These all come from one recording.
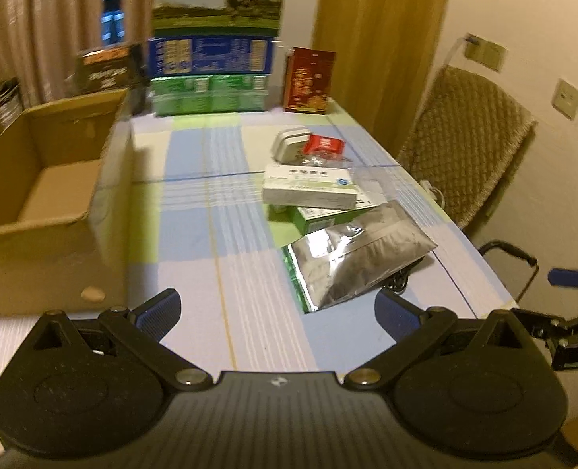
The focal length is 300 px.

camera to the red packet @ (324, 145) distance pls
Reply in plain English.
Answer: Its depth is about 47.5 centimeters.
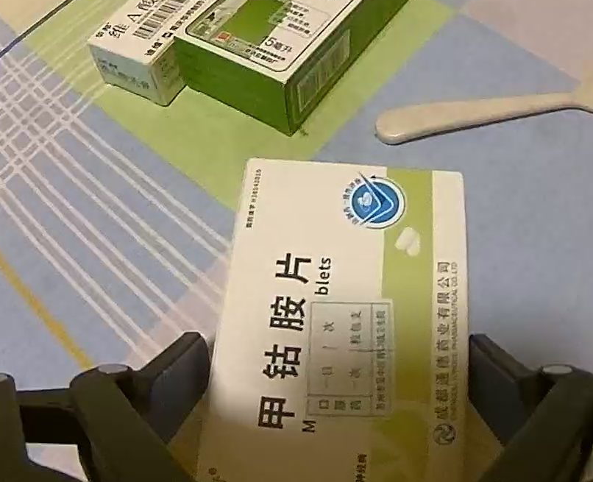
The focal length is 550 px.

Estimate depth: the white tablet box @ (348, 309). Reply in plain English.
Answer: 17.3 centimeters, roughly.
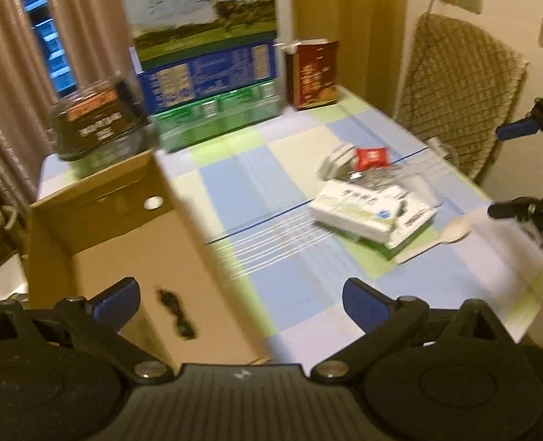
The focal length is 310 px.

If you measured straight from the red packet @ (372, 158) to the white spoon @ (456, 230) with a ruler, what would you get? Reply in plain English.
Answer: I'd say 19.1 centimeters.
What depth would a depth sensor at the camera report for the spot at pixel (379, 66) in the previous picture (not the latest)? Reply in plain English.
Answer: 22.9 centimeters.
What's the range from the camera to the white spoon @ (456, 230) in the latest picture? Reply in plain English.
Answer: Around 45.5 centimeters.
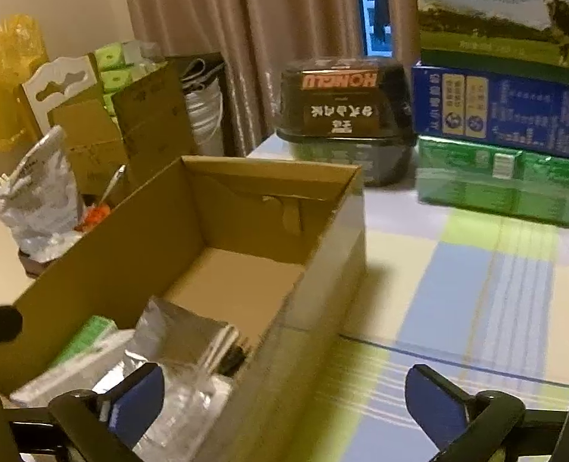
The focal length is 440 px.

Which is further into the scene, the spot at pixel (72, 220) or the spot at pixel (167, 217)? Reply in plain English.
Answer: It's the spot at pixel (72, 220).
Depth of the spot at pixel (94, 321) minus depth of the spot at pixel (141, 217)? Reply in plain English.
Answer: Depth difference is -6.4 centimeters.
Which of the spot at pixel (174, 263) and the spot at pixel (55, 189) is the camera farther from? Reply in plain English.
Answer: The spot at pixel (55, 189), it's more distant.
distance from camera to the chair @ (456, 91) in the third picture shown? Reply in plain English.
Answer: 83.3 centimeters from the camera.
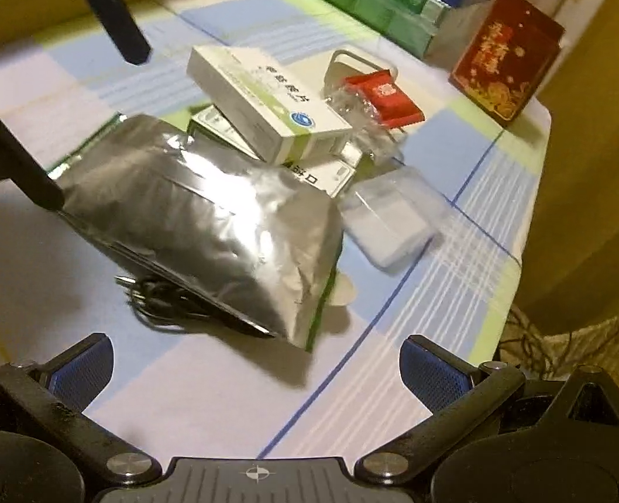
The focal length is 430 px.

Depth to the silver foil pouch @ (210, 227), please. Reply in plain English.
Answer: Somewhere near 22.9 centimeters.
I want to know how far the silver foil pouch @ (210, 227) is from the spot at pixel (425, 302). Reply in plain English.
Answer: Roughly 17.2 centimeters.
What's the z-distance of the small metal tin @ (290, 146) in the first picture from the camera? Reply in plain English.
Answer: It's about 48.8 centimeters away.
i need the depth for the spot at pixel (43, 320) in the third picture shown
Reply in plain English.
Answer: 7.2 centimeters.
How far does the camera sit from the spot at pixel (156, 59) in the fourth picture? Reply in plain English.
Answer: I'd say 142.8 centimeters.
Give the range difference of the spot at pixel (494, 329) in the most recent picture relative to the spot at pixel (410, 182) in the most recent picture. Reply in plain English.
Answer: I'd say -6.5 centimeters.
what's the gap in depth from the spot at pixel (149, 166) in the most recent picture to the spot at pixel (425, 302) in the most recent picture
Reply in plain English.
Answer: 8.3 centimeters, approximately.
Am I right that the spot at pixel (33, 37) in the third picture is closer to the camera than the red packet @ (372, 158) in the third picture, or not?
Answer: No
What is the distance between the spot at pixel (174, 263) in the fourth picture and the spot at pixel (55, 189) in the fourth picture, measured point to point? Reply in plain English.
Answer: It's about 80.8 centimeters.
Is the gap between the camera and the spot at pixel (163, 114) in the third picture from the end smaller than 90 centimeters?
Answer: Yes
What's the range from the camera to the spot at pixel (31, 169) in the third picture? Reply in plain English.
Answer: It's about 134.5 centimeters away.
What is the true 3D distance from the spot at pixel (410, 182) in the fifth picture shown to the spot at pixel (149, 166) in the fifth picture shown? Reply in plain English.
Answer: My estimate is 24.4 centimeters.
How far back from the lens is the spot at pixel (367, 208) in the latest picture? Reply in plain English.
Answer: That's 35.3 centimeters.
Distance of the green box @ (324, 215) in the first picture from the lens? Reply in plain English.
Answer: Estimated at 38.7 centimeters.
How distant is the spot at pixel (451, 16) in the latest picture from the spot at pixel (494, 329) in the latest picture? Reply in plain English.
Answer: About 43.5 centimeters, straight-line.
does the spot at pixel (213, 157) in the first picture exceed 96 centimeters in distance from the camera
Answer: No
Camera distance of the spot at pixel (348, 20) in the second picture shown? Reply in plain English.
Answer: It's 20.4 centimeters away.
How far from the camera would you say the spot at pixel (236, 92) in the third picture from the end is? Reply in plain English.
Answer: It's about 59.4 centimeters away.
